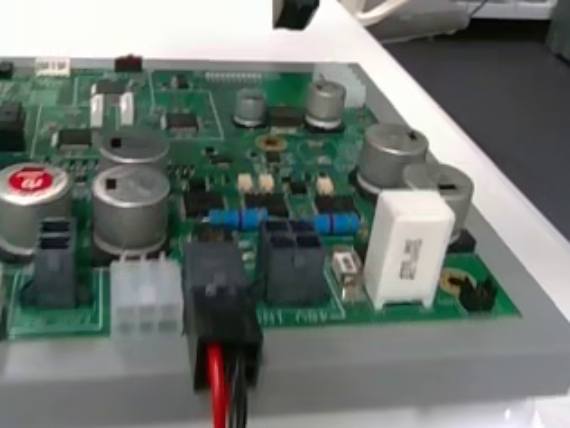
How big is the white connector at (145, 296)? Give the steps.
True size ≈ 1.5 cm
Opposite edges: (144, 261), (148, 333)
Size in pixels = √((148 - 144)² + (333 - 261)²) = 72 px
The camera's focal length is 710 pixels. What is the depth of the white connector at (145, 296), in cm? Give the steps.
Depth = focal length · true size / size in pixels = 710 · 1.5 / 72 = 14.8 cm
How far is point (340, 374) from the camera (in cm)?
14.4
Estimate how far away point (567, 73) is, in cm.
309.5
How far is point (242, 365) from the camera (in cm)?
13.0
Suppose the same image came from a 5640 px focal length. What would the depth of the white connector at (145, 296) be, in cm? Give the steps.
Depth = focal length · true size / size in pixels = 5640 · 1.5 / 72 = 117.5 cm
